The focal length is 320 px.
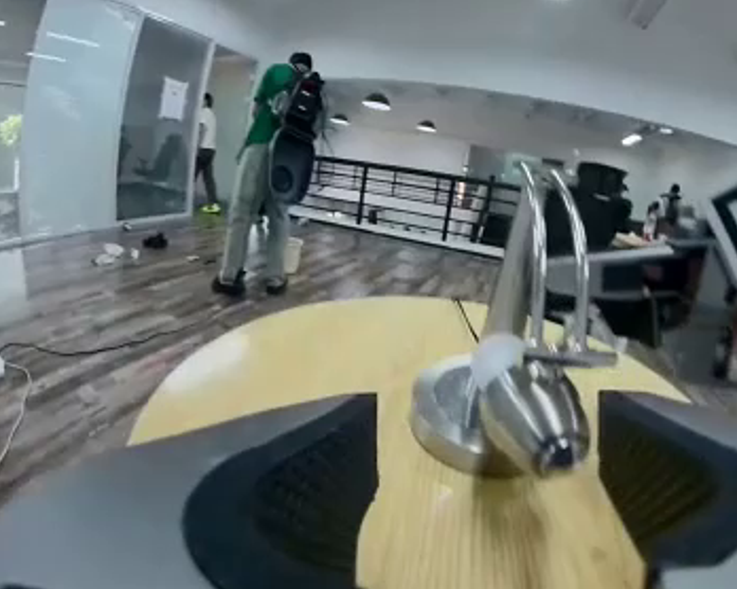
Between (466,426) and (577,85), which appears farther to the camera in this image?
(577,85)

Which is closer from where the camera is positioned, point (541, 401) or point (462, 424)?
point (541, 401)

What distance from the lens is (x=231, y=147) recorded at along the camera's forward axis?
489.3 cm

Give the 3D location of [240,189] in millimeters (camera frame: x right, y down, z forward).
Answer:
(-863, -645, 2108)

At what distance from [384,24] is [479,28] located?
51.89 inches

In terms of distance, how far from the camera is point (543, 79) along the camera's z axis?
2.840 m

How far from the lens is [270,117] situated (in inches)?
79.07

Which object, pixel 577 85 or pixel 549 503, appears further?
pixel 577 85

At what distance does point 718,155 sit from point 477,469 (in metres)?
6.298

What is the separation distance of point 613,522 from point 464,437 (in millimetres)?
139

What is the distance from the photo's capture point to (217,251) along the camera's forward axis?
3.172m

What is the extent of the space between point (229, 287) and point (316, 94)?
1.414 m

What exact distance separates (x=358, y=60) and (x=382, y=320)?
4595 mm

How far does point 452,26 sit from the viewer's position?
308.6 cm

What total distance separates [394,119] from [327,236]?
9.306 ft

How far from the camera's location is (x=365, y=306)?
0.559 metres

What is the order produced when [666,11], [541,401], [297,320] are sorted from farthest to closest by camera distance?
[666,11], [297,320], [541,401]

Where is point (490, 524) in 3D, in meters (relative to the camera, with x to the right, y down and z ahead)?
(0.074, 0.172, 0.205)

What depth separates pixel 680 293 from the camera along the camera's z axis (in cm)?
14.2

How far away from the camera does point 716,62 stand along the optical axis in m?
1.642

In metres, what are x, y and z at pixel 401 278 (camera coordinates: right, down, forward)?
(0.284, -0.138, 2.898)

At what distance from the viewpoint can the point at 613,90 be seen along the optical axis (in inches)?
97.60

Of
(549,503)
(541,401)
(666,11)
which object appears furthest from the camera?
(666,11)
